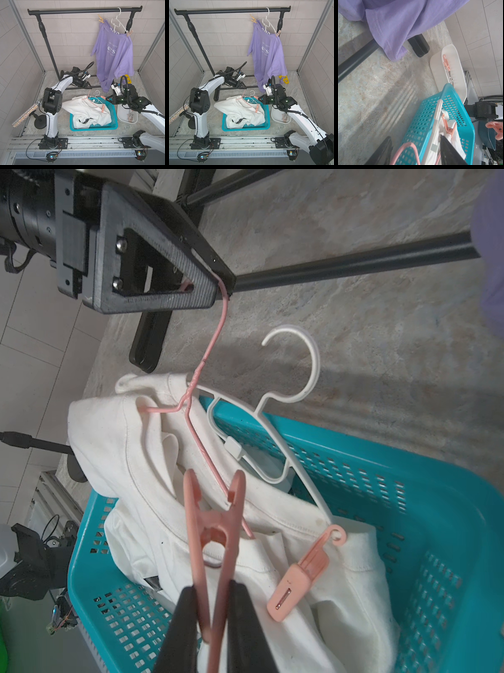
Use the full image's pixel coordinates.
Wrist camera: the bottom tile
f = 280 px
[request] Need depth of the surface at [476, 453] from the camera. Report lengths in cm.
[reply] 24.2 cm.
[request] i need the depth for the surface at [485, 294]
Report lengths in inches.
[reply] 9.2 in.
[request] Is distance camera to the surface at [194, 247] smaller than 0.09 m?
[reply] No.
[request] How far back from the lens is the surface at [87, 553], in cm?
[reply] 32.5 cm.
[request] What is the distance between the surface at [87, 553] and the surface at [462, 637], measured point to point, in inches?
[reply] 14.2 in.
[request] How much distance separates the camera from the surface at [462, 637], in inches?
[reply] 5.5 in.
